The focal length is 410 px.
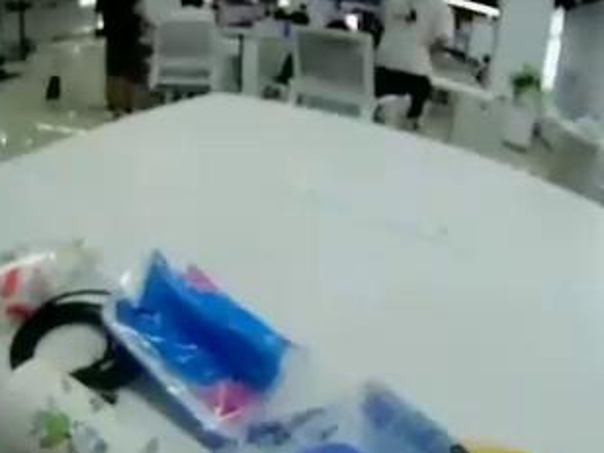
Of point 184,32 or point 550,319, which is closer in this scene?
point 550,319

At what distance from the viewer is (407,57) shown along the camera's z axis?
7.890 feet

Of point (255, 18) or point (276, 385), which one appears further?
point (255, 18)

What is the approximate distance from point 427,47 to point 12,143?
3324 mm

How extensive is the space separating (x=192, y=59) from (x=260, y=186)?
2473 millimetres

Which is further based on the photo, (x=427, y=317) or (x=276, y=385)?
(x=427, y=317)

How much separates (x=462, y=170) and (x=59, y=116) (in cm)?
416.7

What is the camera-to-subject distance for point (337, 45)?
1.927m

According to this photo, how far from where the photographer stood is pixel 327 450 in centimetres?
22.9

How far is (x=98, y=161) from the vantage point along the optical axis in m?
0.630

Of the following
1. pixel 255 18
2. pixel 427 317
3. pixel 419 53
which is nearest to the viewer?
pixel 427 317

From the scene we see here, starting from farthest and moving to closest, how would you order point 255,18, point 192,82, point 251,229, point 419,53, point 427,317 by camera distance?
point 255,18
point 192,82
point 419,53
point 251,229
point 427,317

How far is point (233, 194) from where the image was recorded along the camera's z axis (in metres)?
0.570

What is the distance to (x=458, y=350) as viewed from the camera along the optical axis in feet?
1.155

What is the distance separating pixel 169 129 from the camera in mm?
825

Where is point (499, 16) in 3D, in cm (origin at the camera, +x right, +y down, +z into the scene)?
(274.1, -276.0, 454.6)

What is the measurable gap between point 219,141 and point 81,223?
0.393m

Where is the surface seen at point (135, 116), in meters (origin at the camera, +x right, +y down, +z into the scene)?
(-0.384, -0.274, 0.915)

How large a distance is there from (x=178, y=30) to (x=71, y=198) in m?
2.509

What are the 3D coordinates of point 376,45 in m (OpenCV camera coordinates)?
(0.511, -1.129, 2.426)

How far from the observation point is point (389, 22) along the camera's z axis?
7.687 feet

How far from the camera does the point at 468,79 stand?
16.648 feet

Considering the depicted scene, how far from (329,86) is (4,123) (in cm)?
341.1
